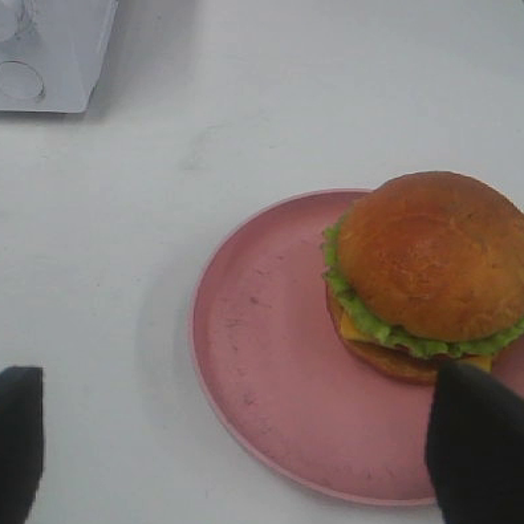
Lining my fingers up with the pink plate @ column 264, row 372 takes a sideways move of 21 mm right.
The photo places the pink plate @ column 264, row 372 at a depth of 385 mm.
